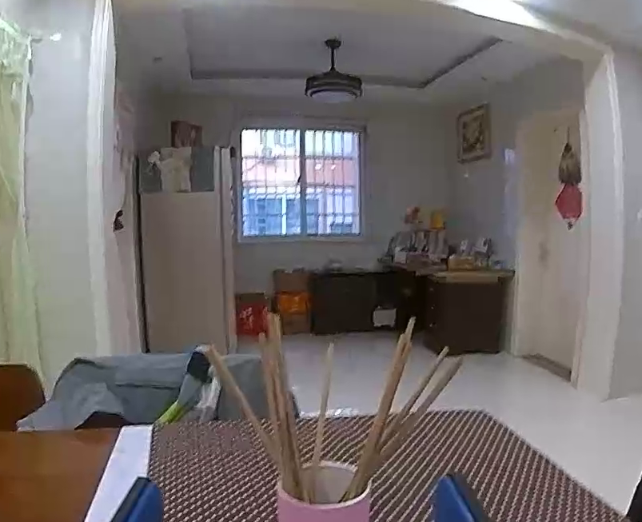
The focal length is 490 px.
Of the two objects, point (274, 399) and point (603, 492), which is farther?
point (603, 492)

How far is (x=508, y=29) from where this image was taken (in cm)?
264.2

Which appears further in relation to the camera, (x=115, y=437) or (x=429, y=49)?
(x=429, y=49)

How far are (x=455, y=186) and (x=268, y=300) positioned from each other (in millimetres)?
2212

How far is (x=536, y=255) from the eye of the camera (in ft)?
12.292

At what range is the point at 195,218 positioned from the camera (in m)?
3.672

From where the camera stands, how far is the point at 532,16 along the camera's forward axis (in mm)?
2529

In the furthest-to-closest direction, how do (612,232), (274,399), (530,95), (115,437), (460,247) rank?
(460,247) → (530,95) → (612,232) → (115,437) → (274,399)

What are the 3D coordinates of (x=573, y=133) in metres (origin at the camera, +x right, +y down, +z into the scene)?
(1.897, -1.043, 3.316)

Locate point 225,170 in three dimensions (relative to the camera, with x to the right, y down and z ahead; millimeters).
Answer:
(-717, -711, 3710)

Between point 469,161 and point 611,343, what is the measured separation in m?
2.388

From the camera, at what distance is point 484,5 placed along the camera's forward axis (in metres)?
2.466

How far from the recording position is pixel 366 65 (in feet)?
13.812

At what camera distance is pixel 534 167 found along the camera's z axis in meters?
3.723

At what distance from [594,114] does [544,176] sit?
2.928 feet

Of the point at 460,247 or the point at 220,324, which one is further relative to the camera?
the point at 460,247

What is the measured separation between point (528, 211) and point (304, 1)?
2.386m

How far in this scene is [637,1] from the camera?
213.6 centimetres

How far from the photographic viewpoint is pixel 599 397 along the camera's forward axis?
279.1 centimetres

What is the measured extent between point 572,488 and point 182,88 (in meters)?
4.545

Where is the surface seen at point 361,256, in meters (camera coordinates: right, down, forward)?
(0.418, -0.054, 5.063)

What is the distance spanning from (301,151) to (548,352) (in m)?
3.014

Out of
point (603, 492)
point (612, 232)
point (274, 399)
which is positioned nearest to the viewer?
point (274, 399)
